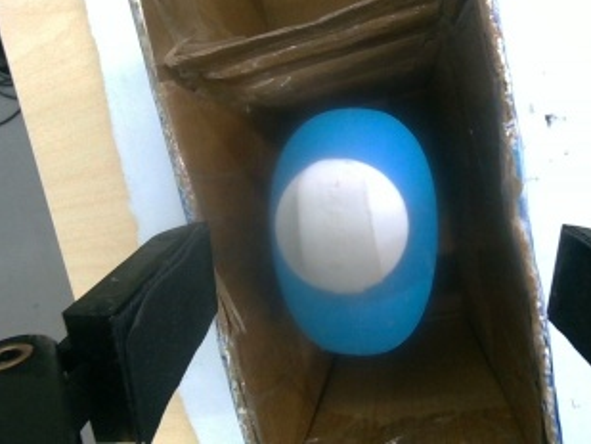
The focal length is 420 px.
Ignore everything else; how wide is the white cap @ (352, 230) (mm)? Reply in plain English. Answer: The true width of the white cap @ (352, 230) is 32 millimeters.
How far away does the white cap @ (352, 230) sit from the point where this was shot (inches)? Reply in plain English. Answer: The white cap @ (352, 230) has a depth from the camera of 3.6 inches.
